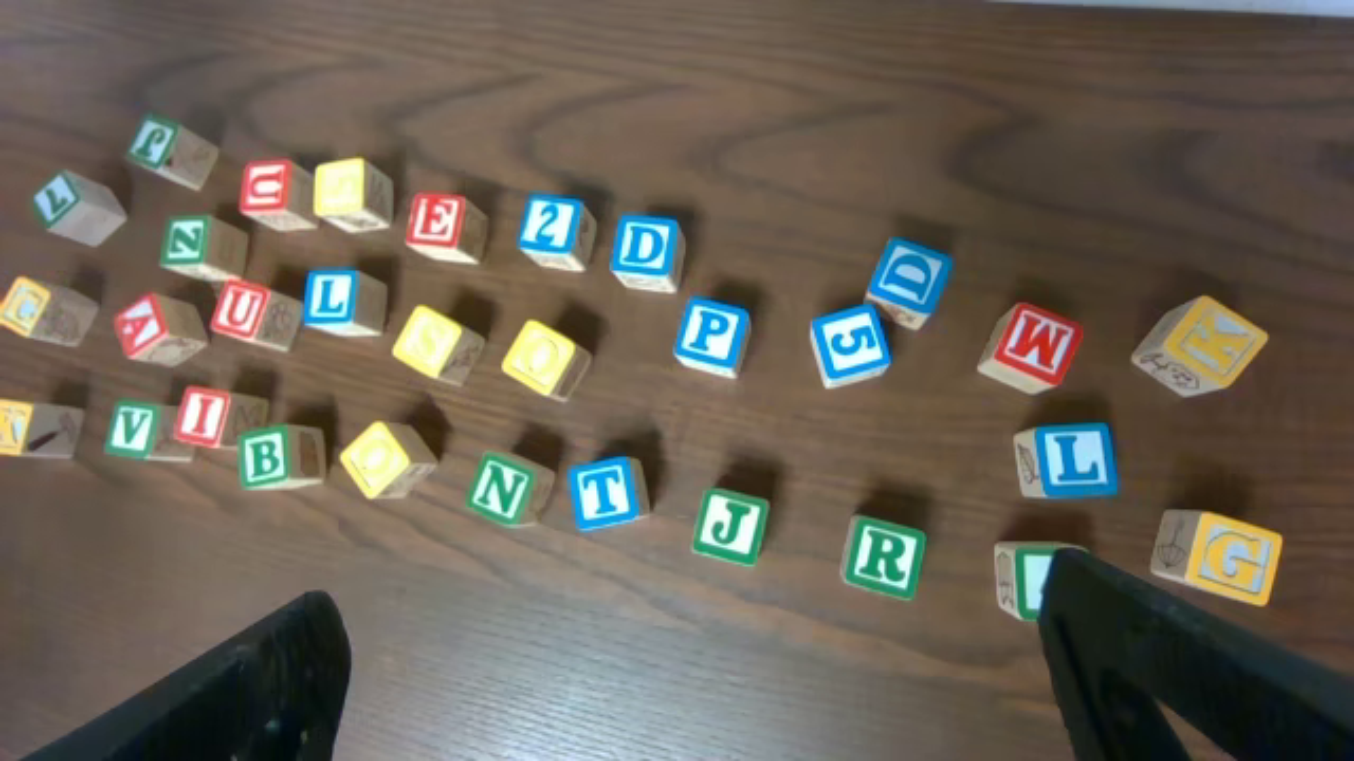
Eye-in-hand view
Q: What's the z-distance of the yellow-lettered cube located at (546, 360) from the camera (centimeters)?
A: 34.1 cm.
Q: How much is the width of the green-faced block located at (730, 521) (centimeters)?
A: 3.1 cm.
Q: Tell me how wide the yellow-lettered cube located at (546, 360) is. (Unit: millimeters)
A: 38 mm.
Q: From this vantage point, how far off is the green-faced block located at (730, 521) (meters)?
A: 0.313 m.
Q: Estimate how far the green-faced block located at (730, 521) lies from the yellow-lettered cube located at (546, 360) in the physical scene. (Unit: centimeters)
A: 11.9 cm.
